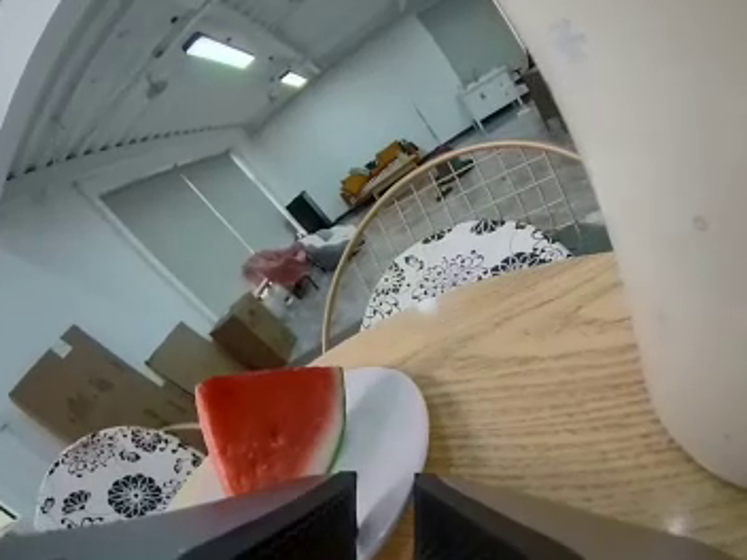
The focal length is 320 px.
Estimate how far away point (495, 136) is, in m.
4.35
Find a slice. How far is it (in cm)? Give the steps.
Location: (270, 425)
Edge pixels: (206, 439), (345, 416)
Size in pixels = sqrt((345 - 206)^2 + (439 - 416)^2) = 141 px
Physical size ≈ 6.4 cm
Distance = focal length * physical size / size in pixels = 320 * 6.4 / 141 = 14.5 cm
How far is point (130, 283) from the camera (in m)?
2.41
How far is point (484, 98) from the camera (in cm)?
486.4
